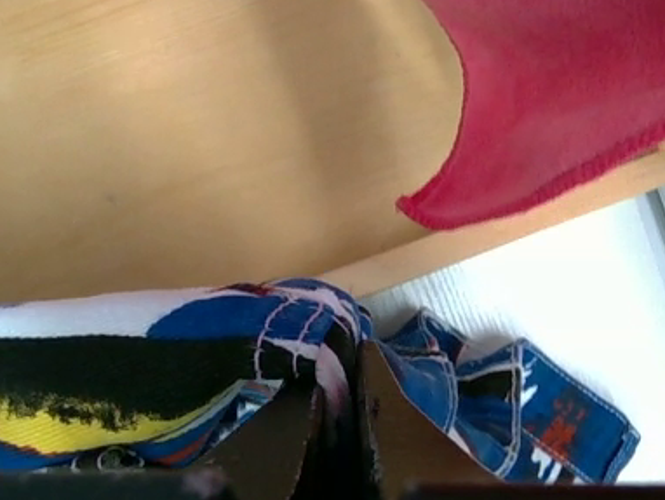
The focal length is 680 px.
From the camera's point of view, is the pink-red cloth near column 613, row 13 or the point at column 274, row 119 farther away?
The point at column 274, row 119

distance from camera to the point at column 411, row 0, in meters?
About 0.37 m

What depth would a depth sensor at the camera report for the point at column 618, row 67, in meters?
About 0.16 m

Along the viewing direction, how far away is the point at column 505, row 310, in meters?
About 0.36 m

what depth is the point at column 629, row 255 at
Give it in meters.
About 0.37 m

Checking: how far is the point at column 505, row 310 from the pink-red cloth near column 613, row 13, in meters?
About 0.22 m

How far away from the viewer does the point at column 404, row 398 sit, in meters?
About 0.11 m

